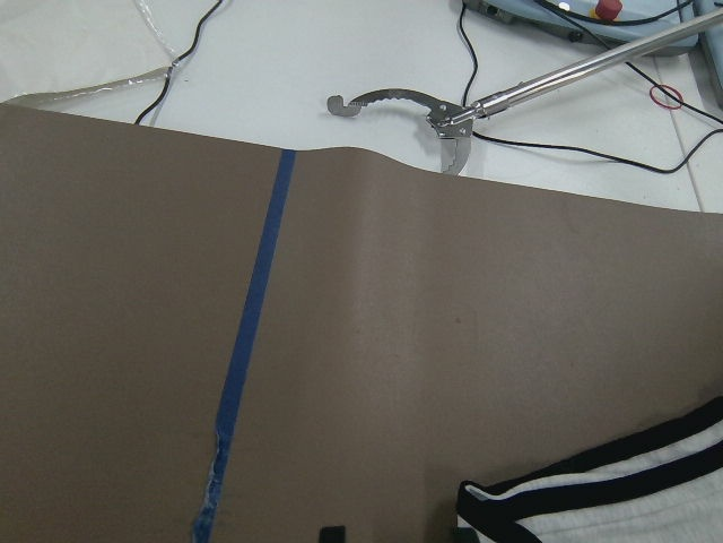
The photo places the surface at (x=218, y=496) at a depth of 248 millimeters.
The range from the camera to the surface at (x=127, y=220) is 321 millimeters.
The distance between the lens and the surface at (x=582, y=293) is 334 millimeters.
The photo places the surface at (x=41, y=493) at a depth of 240 millimeters.
The distance from the camera to the surface at (x=19, y=144) is 341 millimeters.
